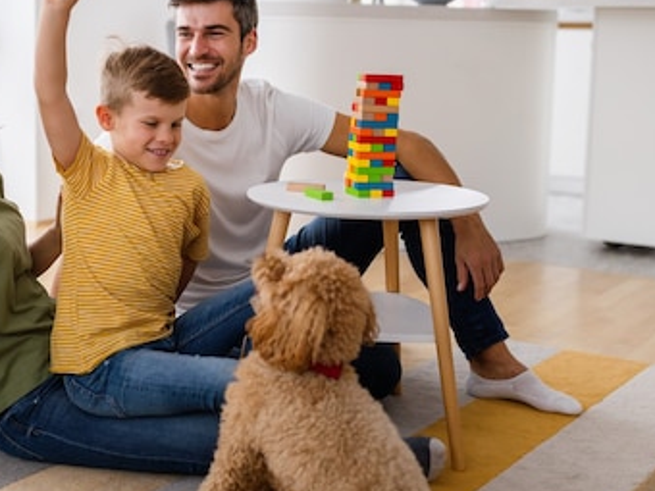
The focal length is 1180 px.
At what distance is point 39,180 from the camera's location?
4.75 meters

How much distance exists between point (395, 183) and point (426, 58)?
1984 millimetres

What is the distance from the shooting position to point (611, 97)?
13.9ft

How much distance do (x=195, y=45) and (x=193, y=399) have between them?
26.6 inches

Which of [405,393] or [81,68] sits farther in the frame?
[81,68]

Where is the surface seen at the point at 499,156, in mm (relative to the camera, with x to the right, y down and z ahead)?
(635, -327, 4387)

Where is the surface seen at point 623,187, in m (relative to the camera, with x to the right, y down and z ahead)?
(1.04, -0.21, 4.23)

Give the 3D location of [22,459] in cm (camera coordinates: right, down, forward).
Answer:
(-53, 37, 204)

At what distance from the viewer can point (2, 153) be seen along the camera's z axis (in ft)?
15.7

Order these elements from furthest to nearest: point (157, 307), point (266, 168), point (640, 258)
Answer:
point (640, 258), point (266, 168), point (157, 307)

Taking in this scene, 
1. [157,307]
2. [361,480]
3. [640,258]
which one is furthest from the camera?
[640,258]

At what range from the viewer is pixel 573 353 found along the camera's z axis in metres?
2.91

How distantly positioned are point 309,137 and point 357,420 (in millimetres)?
964

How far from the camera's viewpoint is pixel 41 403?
1950 mm

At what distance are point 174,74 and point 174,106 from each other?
0.17 ft

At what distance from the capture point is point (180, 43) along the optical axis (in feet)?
7.24

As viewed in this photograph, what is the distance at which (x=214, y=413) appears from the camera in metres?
1.90

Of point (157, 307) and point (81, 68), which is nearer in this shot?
point (157, 307)

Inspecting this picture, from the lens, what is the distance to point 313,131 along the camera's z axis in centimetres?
239

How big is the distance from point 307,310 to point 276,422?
0.60 ft

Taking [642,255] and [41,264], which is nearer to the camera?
[41,264]

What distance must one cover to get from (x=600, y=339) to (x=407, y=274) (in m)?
0.88

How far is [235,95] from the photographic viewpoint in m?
2.28
